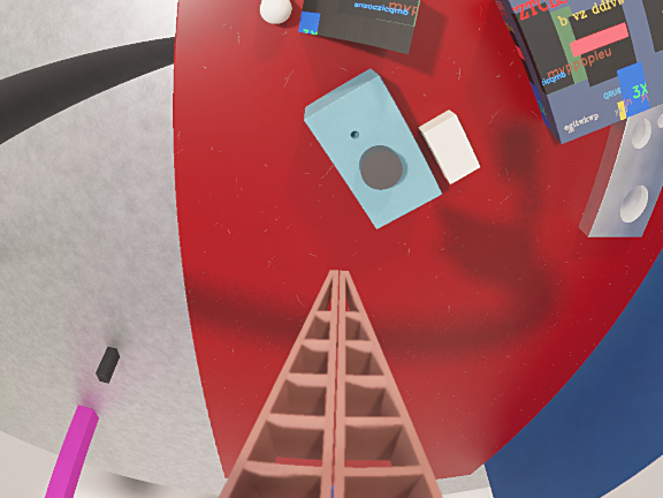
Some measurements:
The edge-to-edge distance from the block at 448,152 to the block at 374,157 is 10 mm.
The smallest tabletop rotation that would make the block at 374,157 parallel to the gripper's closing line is 58°.
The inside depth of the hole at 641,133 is 9 mm.
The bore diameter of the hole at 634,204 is 46 mm.
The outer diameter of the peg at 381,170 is 29 mm.
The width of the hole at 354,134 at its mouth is 6 mm.
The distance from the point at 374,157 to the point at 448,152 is 75 mm.
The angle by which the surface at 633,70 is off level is 14°.
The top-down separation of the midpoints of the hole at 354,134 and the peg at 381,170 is 28 mm.
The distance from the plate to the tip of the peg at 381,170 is 12 mm.
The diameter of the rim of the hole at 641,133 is 32 mm.
